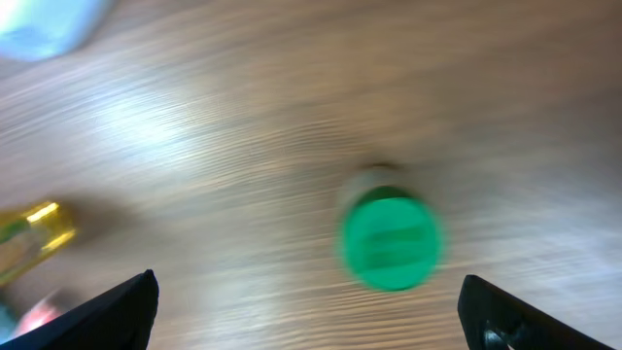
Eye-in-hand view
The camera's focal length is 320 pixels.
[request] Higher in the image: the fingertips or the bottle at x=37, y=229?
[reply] In the image, the bottle at x=37, y=229 appears higher than the fingertips.
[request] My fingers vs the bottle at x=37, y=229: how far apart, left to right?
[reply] Estimate: 0.267 metres to the left.
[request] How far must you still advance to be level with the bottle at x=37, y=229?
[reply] Looks like 0.183 metres.
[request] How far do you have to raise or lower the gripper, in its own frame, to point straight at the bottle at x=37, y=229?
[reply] Move the gripper 0.106 metres down.
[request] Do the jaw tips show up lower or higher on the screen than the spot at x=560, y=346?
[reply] In the picture, the jaw tips appear higher than the spot at x=560, y=346.
